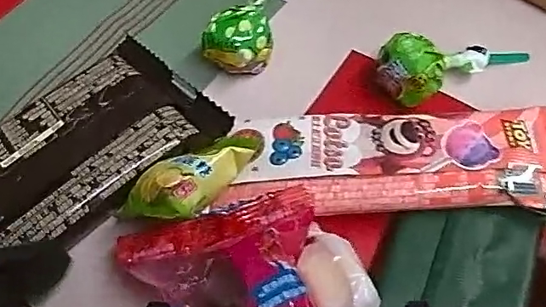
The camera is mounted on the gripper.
Of the two upright gridlines in a rule-of-thirds overlay, which one, left or right, is more distant from the long pink strip packet at (406, 162)?
A. left B. right
A.
In a frame centered on the long pink strip packet at (406, 162) with image x pointing right, is the x coordinate of the small green packet at (185, 179) negative or positive?
A. positive B. negative
B.
Tearing strips off a print of this image starting at its top, which of the dark green packet at (466, 268) or the long pink strip packet at (406, 162) is torn away first?
A. the dark green packet B. the long pink strip packet
B.
If the dark green packet at (466, 268) were moved slightly rightward in the frame, would it get farther from the small green packet at (185, 179) in the image?
A. yes B. no
A.
Starting a slow downward pan at the top of the picture, which would a viewer see before the other: the small green packet at (185, 179) or the dark green packet at (466, 268)?
A. the small green packet B. the dark green packet
A.
